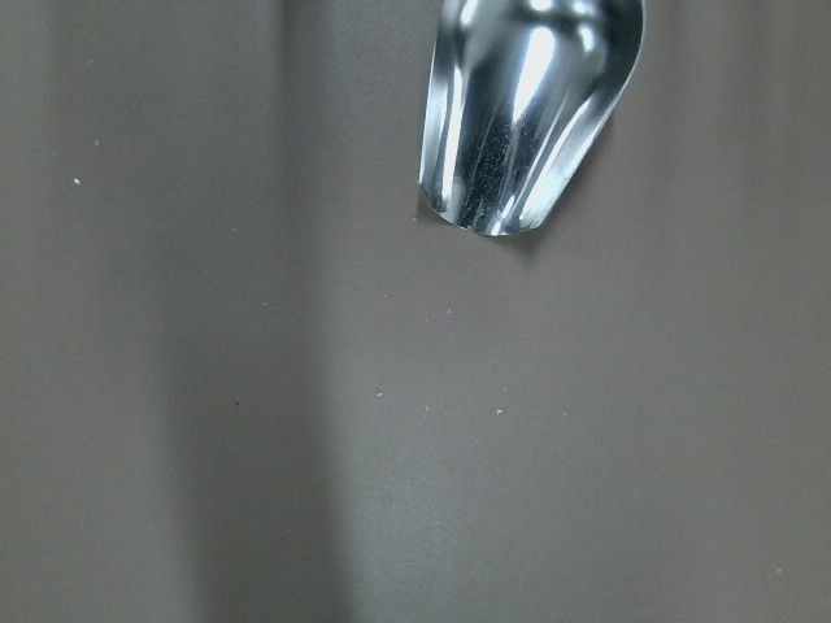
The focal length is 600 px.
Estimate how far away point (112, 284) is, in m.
0.33
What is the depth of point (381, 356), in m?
0.33
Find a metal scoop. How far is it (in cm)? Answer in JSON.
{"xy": [529, 77], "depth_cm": 29.9}
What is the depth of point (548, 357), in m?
0.34
